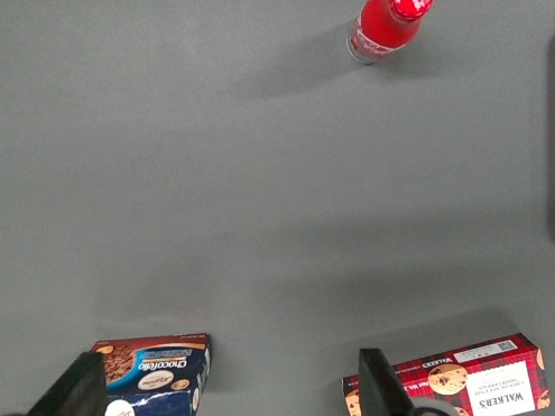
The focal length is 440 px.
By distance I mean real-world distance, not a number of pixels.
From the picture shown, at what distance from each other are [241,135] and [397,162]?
0.166 metres

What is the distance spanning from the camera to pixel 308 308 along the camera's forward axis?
49.2 cm

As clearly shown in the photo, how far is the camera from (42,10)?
0.418 metres

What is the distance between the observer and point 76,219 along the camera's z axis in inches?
18.12

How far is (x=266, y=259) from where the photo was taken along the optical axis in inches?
18.70

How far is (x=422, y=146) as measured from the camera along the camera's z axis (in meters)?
0.461

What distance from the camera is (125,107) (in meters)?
0.433

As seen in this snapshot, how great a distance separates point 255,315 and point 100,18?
1.143ft

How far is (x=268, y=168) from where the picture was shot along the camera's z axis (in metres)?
0.453

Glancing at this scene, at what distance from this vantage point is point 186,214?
18.09 inches

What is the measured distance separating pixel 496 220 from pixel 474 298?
93 millimetres

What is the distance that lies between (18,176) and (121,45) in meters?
0.178

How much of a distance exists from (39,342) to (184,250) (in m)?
0.208

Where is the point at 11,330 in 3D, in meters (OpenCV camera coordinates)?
(-0.308, 0.142, 0.489)

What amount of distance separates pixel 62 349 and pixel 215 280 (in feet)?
0.659

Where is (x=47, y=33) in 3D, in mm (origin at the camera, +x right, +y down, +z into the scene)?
(-228, -173, 421)

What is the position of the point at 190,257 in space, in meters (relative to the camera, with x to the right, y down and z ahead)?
(-0.096, 0.054, 0.472)

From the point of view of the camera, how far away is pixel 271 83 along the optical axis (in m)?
0.436
